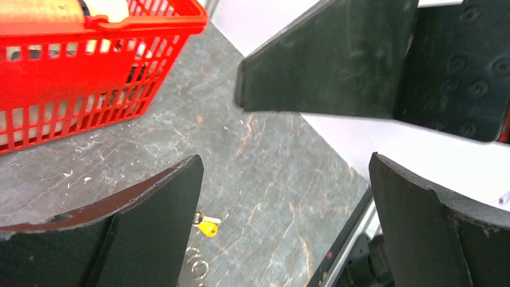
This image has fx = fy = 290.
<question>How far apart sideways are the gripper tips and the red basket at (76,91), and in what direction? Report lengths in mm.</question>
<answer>About 267 millimeters left.</answer>
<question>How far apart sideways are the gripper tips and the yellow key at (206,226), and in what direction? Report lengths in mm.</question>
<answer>About 131 millimeters left.</answer>
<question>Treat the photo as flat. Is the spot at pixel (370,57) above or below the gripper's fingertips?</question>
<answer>In the photo, the spot at pixel (370,57) is above the gripper's fingertips.</answer>
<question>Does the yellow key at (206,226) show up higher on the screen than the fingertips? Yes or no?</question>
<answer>No.</answer>
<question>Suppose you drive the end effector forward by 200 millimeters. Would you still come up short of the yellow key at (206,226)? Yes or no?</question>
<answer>No.</answer>
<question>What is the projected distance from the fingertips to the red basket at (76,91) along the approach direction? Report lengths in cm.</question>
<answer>18.5 centimeters.</answer>
